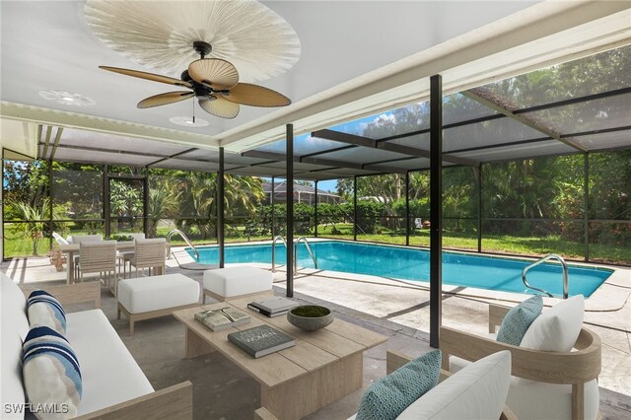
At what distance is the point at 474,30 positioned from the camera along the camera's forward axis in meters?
2.35

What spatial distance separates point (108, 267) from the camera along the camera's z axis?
4.66 m

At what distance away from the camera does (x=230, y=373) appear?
2406 mm

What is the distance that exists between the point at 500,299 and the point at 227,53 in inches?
180

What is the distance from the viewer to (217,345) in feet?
6.50

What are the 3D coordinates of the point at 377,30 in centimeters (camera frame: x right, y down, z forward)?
(48, -139, 239)

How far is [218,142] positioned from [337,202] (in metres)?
13.7

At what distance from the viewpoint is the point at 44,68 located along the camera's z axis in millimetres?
3129

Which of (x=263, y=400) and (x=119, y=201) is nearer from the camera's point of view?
(x=263, y=400)

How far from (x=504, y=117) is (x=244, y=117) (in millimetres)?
3997

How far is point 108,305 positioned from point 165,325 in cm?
131

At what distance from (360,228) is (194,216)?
23.3 ft

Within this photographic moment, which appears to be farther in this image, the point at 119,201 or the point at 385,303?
the point at 119,201

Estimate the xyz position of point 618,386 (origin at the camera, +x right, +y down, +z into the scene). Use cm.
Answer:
(214, 125, 218)

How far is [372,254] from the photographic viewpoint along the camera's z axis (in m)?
10.6

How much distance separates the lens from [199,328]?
227 cm

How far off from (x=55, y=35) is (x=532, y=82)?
4612mm

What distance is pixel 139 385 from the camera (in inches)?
59.9

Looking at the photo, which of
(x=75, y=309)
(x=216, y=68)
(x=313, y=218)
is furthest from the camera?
(x=313, y=218)

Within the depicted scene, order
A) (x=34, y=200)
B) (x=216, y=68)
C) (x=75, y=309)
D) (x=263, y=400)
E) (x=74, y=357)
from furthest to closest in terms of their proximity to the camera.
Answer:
(x=34, y=200)
(x=75, y=309)
(x=216, y=68)
(x=263, y=400)
(x=74, y=357)

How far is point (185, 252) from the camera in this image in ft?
30.8

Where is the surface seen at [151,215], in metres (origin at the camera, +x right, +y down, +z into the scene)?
(-5.71, 0.19, 10.77)

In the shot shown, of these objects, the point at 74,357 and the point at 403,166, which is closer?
the point at 74,357
